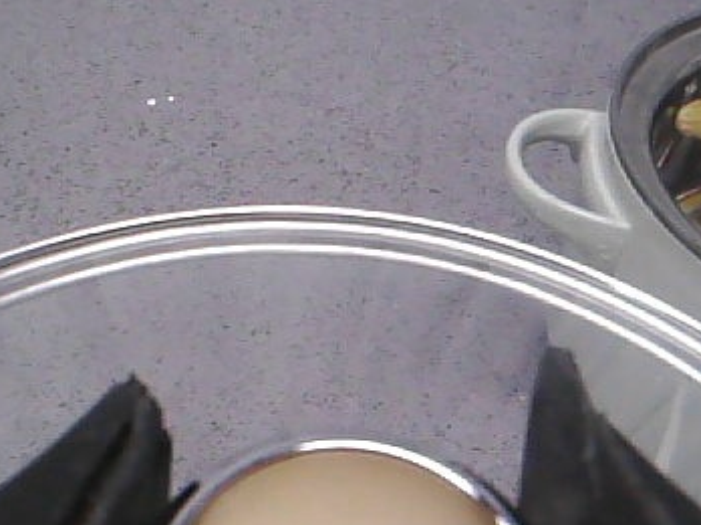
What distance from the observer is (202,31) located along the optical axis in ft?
2.193

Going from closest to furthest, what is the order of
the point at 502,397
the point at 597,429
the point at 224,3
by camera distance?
the point at 597,429
the point at 502,397
the point at 224,3

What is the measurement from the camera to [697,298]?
0.303 meters

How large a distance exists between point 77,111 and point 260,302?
0.220m

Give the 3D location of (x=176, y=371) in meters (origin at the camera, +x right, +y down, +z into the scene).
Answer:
(-0.075, 0.047, 0.426)

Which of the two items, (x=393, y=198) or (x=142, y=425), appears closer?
(x=142, y=425)

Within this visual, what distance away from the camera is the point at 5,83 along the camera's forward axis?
0.613 meters

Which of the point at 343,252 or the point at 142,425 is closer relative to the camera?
the point at 142,425

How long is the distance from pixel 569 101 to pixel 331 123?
5.93 inches

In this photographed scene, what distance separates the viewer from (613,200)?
13.27 inches

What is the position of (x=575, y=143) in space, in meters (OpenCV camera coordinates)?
(0.086, -0.046, 0.376)

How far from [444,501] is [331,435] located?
1.5cm

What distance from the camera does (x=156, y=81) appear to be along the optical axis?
619 mm

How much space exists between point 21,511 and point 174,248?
0.121 metres

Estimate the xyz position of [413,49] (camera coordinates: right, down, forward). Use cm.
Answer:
(4.3, -14.3, 65.8)

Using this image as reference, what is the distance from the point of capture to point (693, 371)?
0.191 metres

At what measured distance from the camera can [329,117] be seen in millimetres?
593

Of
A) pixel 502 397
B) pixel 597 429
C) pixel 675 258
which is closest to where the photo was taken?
pixel 597 429

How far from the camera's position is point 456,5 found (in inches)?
27.82

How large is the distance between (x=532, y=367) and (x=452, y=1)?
358 mm

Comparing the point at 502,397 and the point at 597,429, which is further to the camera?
the point at 502,397

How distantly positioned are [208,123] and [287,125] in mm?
46

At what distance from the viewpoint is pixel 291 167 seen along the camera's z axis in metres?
0.554
